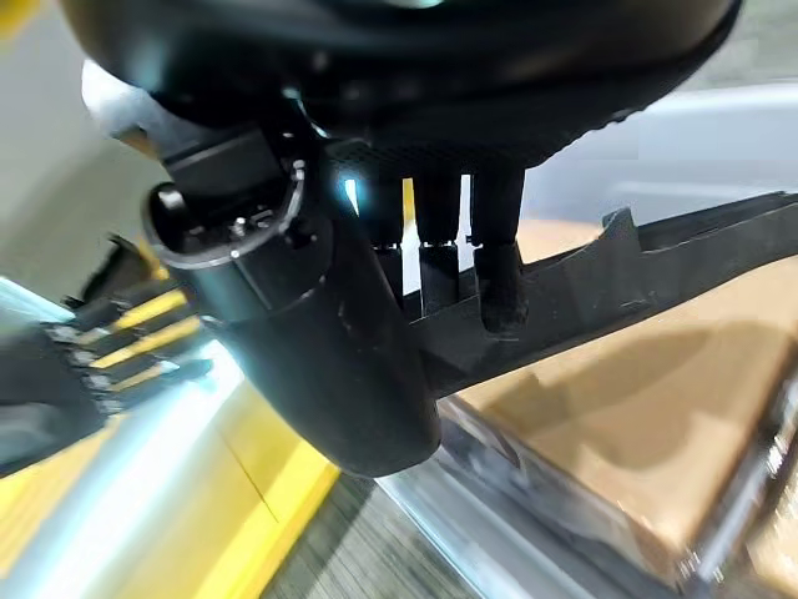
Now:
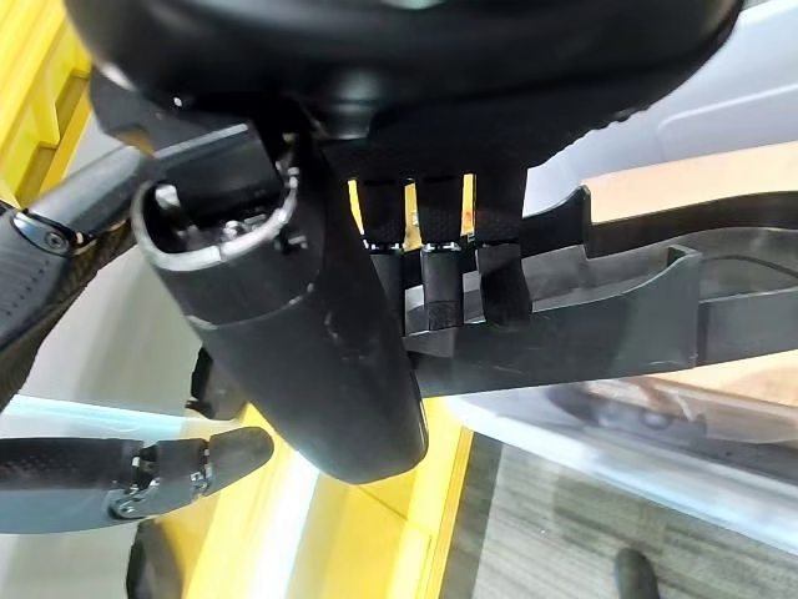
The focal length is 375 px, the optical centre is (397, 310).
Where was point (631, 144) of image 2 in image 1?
[577, 192]
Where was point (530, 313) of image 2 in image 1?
moved
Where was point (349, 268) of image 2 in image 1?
on the gripper
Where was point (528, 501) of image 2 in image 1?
[392, 522]
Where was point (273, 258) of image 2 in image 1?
on the gripper
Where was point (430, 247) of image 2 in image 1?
moved
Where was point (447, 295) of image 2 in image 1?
moved
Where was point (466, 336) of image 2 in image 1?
moved
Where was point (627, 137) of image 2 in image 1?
[576, 184]
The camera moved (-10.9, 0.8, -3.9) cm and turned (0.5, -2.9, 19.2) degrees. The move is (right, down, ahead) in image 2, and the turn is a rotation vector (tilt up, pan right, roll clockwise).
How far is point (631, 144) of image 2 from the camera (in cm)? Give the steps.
Match in image 1: (577, 192)
Lens distortion: small
With the camera's turn undone = (577, 192) rotated by (-0.5, 2.9, -19.2) degrees = (550, 136)
Disparity in x = 550 - 631 = -81 px
Pixels from centre = 550 - 397 = 153 px
Depth = (focal length · move right - pixels from centre · move ahead) / disparity = (375 · (-10.9) - 153 · (-3.9)) / (-81) = (-4087.5 - (-596.7)) / (-81) = -3490.8 / (-81) = 43.1 cm
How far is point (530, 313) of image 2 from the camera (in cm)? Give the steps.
Match in image 1: it moved, so can't triangulate
Depth by eye ≈ 11.0 cm
